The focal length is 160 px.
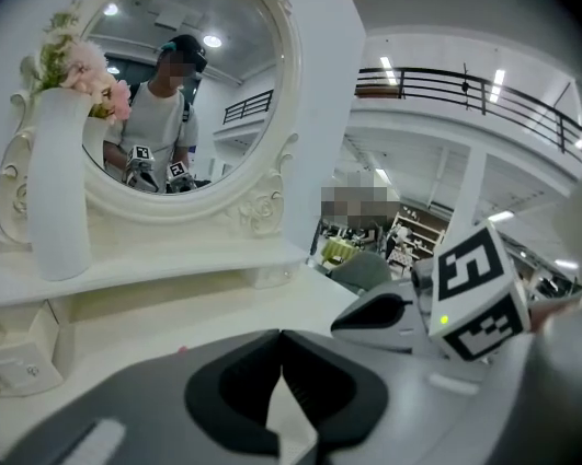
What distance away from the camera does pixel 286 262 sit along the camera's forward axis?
1.293 ft

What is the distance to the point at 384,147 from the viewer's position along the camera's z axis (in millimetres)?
3105

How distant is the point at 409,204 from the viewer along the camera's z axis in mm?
4434

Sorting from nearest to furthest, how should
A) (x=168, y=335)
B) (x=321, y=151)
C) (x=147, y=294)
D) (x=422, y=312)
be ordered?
1. (x=422, y=312)
2. (x=168, y=335)
3. (x=147, y=294)
4. (x=321, y=151)

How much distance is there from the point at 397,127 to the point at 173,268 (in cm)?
312.0

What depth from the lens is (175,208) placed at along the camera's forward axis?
28.0 centimetres

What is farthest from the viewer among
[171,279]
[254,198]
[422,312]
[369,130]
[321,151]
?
[369,130]

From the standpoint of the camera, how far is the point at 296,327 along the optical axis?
30.2cm

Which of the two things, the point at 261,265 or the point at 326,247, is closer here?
the point at 261,265

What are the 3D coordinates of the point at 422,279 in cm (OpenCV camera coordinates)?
(12.3, 4.1, 12.8)

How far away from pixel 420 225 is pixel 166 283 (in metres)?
5.71

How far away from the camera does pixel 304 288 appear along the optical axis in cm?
45.7

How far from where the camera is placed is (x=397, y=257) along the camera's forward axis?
4518mm

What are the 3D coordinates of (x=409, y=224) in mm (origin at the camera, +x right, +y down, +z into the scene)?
(3562, -284, 4462)

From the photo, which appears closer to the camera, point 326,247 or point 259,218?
point 259,218

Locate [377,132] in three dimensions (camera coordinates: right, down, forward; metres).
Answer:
(1.514, -1.746, 2.521)

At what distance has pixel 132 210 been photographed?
216 mm

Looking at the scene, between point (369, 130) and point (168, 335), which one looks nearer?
point (168, 335)

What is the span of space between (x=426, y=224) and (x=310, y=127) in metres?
5.34

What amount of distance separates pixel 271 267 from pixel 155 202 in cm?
28.7

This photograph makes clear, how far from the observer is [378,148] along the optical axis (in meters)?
3.28

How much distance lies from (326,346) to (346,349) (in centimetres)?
1.1

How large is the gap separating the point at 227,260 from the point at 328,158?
0.58 meters
